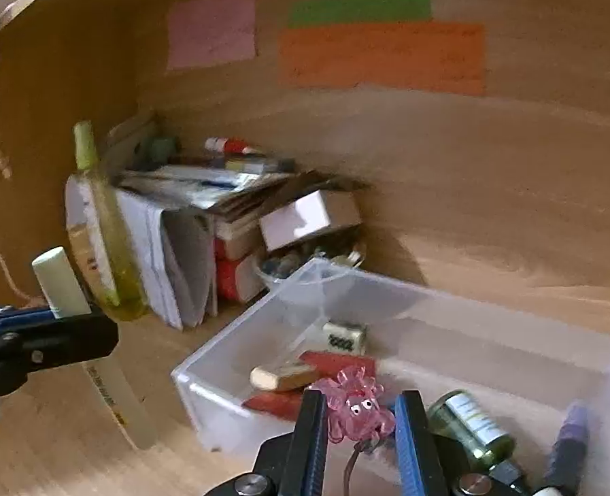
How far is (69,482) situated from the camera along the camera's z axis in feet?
0.806

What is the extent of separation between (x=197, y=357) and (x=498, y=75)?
31.3 centimetres

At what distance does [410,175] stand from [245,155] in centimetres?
18.2

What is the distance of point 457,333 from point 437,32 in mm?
252

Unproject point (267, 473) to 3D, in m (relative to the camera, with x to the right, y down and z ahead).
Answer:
(-0.009, 0.048, 0.081)

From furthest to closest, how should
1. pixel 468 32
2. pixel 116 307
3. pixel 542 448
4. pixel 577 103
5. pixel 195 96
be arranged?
pixel 195 96 > pixel 116 307 > pixel 468 32 > pixel 577 103 > pixel 542 448

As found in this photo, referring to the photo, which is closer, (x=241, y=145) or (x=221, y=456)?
(x=221, y=456)

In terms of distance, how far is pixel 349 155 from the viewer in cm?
41.1

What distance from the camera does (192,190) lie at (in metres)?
0.375

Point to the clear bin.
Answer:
[500,318]

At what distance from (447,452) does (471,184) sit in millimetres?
310

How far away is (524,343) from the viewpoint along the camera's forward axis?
0.872 feet

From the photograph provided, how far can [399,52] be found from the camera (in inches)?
13.41

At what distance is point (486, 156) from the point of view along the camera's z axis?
33.4 cm

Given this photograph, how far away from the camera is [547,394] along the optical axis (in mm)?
268

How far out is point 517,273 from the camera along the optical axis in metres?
0.356

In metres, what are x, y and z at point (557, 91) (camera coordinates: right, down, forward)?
(0.196, -0.133, 0.276)

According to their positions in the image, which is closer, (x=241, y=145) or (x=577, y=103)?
(x=577, y=103)

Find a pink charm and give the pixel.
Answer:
(356,405)
